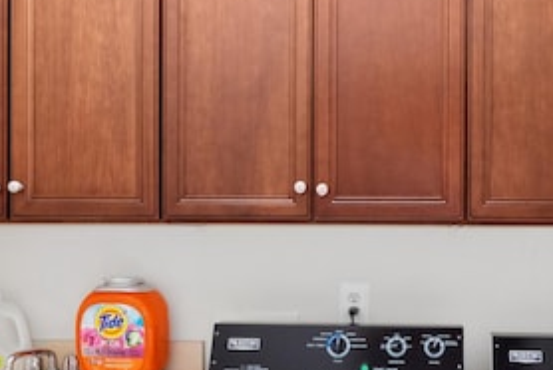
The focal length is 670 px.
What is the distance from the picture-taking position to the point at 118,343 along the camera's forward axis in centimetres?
200

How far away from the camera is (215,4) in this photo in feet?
5.99

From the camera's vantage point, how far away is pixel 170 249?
2.14 metres

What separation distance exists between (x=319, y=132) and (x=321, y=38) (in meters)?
0.24

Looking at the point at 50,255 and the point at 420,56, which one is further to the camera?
the point at 50,255

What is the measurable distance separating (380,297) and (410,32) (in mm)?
776

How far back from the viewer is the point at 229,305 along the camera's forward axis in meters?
2.09

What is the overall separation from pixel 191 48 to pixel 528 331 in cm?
124

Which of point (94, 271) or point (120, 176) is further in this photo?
point (94, 271)

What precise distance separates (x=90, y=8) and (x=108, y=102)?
24cm

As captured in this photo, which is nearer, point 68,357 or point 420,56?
point 420,56

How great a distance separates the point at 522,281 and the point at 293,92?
87 centimetres

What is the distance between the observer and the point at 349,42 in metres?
1.75

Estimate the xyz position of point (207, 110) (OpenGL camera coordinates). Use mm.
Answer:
(-166, 188, -1813)

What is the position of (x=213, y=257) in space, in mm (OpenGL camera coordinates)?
(-181, -225, -2111)

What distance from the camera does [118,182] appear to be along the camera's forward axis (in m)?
1.85

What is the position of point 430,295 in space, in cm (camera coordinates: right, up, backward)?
(47, -33, -197)

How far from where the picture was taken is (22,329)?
215cm

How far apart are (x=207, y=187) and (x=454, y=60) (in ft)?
2.34

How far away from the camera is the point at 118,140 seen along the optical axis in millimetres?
1855

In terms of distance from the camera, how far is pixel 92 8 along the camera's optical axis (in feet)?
6.19
